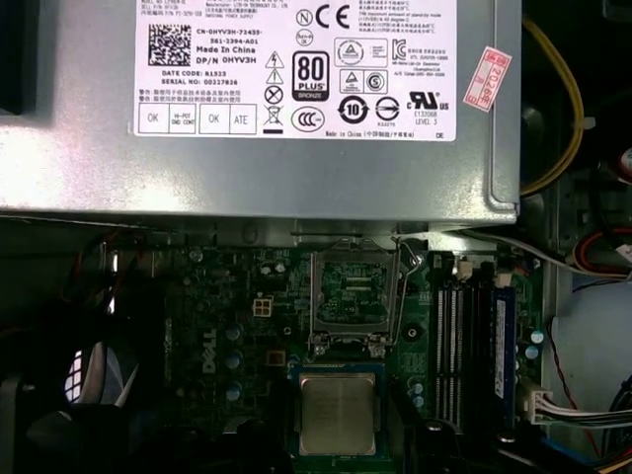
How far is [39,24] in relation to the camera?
0.09 m

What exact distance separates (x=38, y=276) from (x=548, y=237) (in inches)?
10.74

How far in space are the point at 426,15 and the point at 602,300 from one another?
0.24 m

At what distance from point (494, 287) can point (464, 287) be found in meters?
0.02

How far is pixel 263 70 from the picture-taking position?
93 mm

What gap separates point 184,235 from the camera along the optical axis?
0.24 m

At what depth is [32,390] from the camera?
0.10 meters

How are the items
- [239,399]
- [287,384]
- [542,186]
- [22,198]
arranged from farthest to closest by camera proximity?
[239,399] → [542,186] → [287,384] → [22,198]

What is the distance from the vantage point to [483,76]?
0.310ft

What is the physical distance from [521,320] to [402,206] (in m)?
0.18

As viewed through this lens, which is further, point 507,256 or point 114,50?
point 507,256

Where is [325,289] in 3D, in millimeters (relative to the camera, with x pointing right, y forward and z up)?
(5, 236, -29)

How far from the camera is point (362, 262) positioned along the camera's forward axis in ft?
0.77

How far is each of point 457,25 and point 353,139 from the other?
38 mm

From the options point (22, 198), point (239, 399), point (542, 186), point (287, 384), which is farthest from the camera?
point (239, 399)

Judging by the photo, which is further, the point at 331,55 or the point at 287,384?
the point at 287,384

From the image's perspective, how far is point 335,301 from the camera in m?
0.24

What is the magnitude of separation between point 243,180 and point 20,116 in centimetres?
5.5

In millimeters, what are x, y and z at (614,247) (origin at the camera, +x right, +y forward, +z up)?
(137, 178, -3)

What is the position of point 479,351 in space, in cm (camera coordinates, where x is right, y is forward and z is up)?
(9.7, 23.2, -6.5)

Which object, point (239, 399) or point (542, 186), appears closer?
point (542, 186)

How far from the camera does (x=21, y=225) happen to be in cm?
13.7

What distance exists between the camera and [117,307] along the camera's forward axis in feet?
0.63
